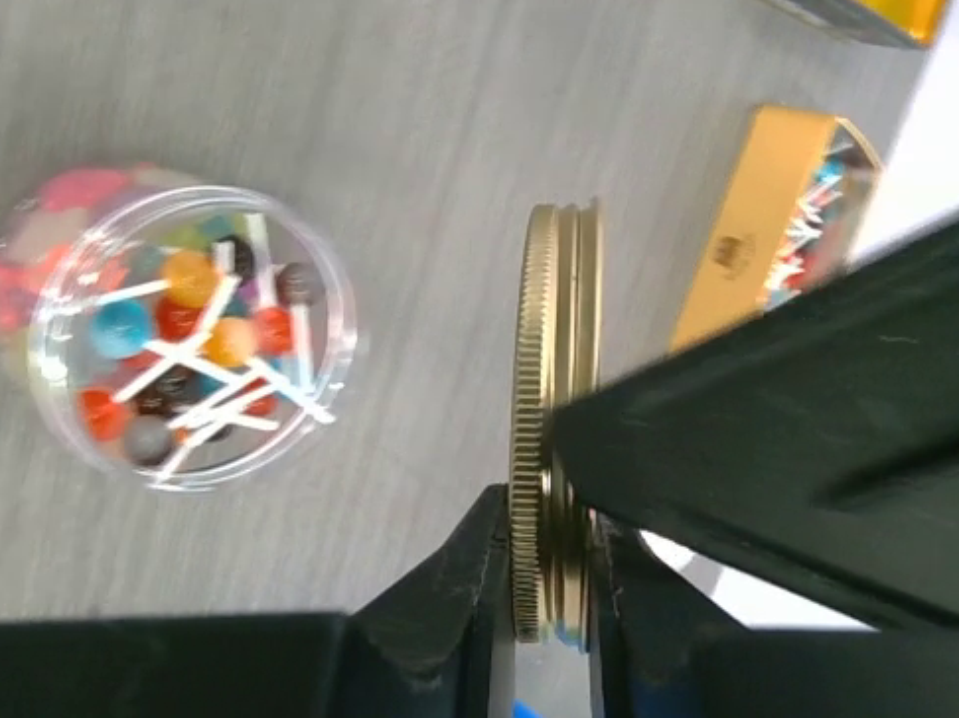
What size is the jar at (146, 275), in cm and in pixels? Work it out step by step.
Physical size ~ 9.4 cm
Opposite edges: (76, 170), (270, 460)
Size in pixels = sqrt((270 - 76)**2 + (460 - 170)**2) = 349 px
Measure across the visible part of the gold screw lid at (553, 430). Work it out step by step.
Physical size ~ 7.1 cm
Opposite edges: (545, 638), (562, 209)
Size in pixels = sqrt((562 - 545)**2 + (638 - 209)**2) = 429 px
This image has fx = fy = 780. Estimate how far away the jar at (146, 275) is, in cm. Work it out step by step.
Depth = focal length * physical size / size in pixels = 780 * 9.4 / 349 = 21.0 cm
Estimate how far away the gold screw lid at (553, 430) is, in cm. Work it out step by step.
Depth = focal length * physical size / size in pixels = 780 * 7.1 / 429 = 12.9 cm
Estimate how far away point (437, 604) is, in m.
0.09
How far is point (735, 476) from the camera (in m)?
0.09
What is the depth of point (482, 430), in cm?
38.7
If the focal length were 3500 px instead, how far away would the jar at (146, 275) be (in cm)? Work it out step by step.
Depth = focal length * physical size / size in pixels = 3500 * 9.4 / 349 = 94.3 cm
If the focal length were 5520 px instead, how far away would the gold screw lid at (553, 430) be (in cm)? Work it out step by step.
Depth = focal length * physical size / size in pixels = 5520 * 7.1 / 429 = 91.4 cm
